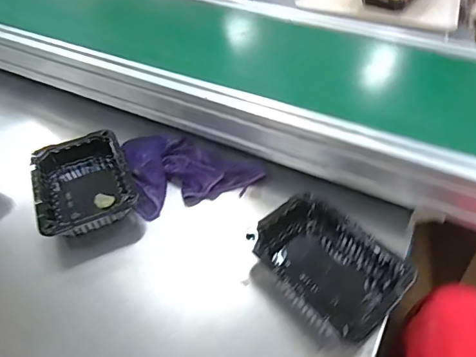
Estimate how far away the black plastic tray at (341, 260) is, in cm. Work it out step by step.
Opposite edges: (266, 215), (386, 316)
Actual span ≈ 19.5 cm
Apparent span = √((386 − 266)² + (316 − 215)²) = 157 px
Focal length ≈ 410 px
Depth = focal length × actual span / apparent span = 410 × 19.5 / 157 = 50.9 cm
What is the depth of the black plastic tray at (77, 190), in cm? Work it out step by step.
Opposite edges: (36, 220), (136, 189)
Actual span ≈ 15.5 cm
Apparent span = √((136 − 36)² + (220 − 189)²) = 105 px
Depth = focal length × actual span / apparent span = 410 × 15.5 / 105 = 60.5 cm
